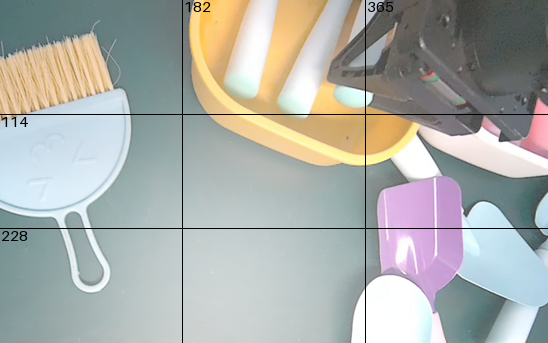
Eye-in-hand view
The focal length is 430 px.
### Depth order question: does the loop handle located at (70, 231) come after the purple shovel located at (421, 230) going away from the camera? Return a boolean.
False

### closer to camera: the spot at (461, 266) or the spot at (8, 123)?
The spot at (8, 123)

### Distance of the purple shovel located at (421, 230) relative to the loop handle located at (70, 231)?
10.5 inches

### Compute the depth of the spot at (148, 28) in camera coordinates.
12.4 inches

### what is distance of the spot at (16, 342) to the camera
10.3 inches

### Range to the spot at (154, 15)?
12.5 inches

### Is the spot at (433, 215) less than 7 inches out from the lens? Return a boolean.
False

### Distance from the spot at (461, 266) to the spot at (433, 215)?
2.0 inches

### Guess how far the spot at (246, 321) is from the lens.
12.4 inches

